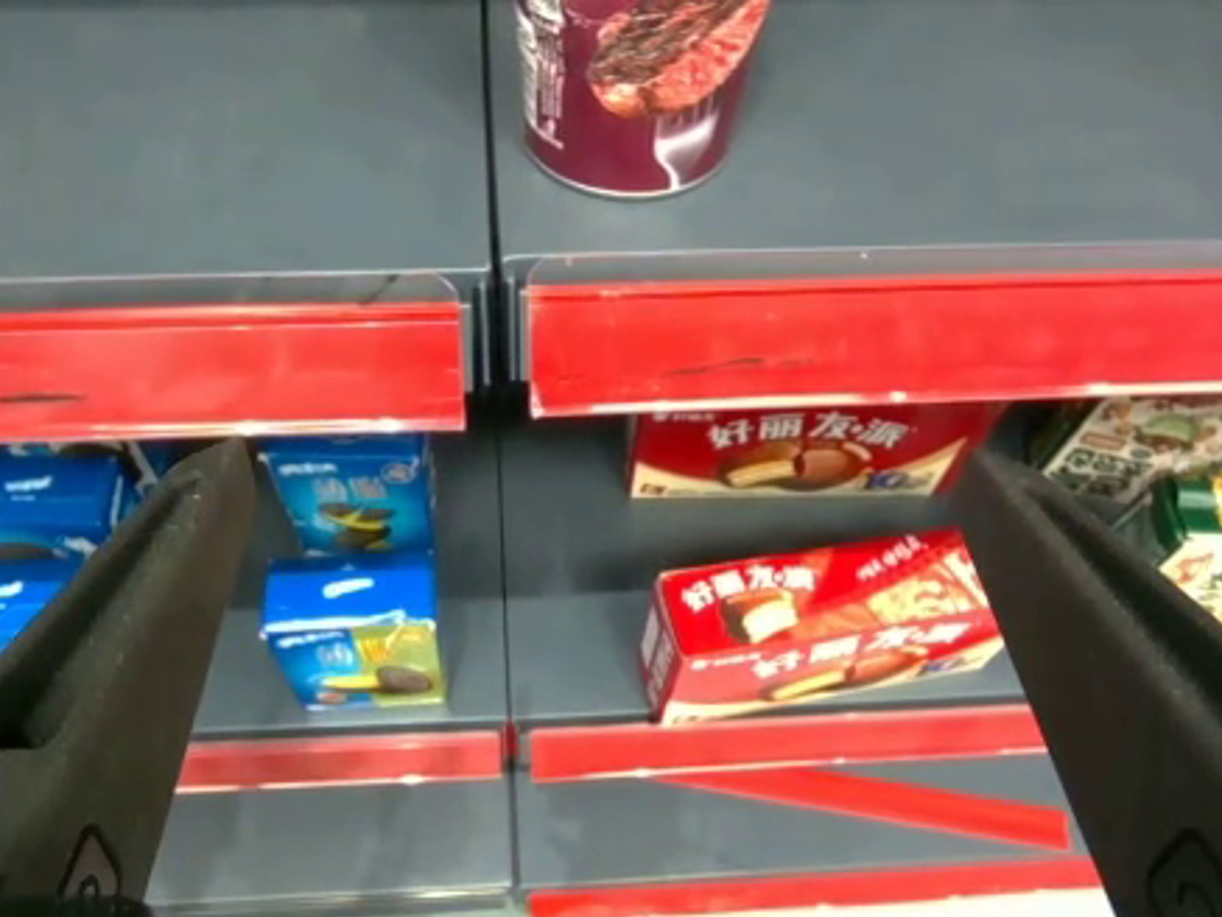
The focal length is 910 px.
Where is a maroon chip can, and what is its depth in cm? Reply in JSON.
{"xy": [633, 60], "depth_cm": 29.0}
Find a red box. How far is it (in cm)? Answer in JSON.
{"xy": [781, 630], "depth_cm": 55.5}
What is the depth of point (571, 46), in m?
0.287
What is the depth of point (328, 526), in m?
0.613
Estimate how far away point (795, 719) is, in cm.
63.1
